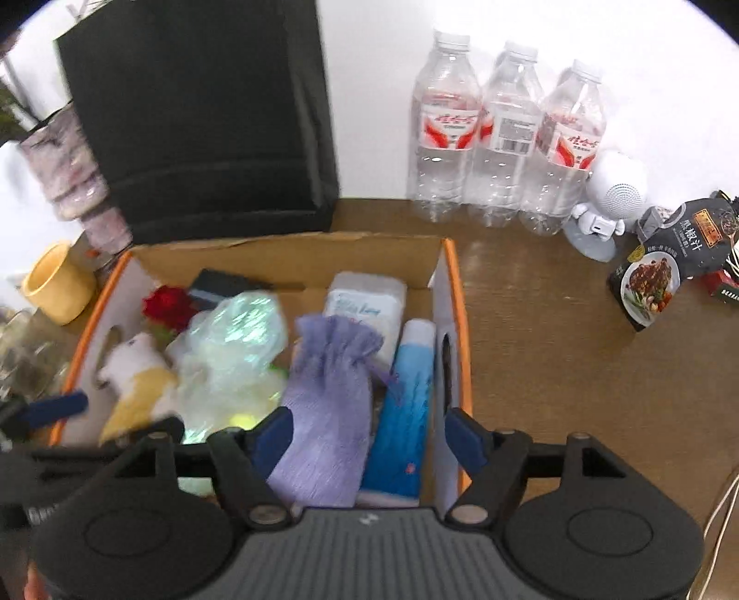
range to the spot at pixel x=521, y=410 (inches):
10.5
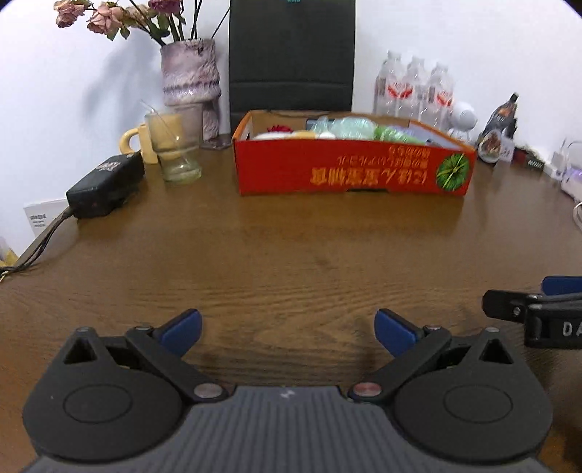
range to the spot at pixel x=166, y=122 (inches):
11.7
